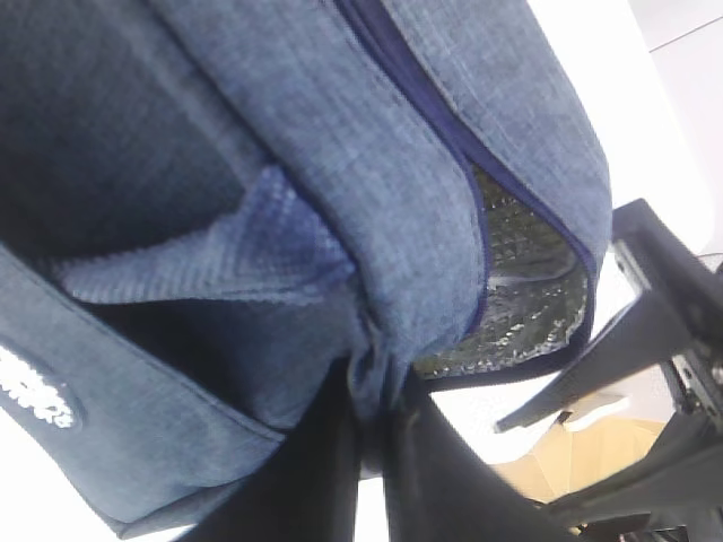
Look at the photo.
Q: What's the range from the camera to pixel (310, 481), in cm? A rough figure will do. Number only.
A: 7
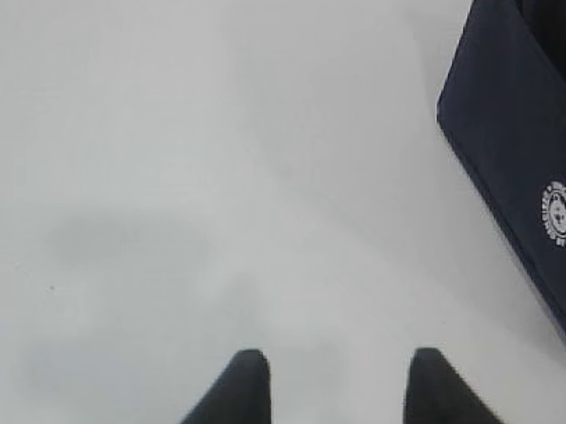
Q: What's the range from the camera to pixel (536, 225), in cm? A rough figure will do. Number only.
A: 34
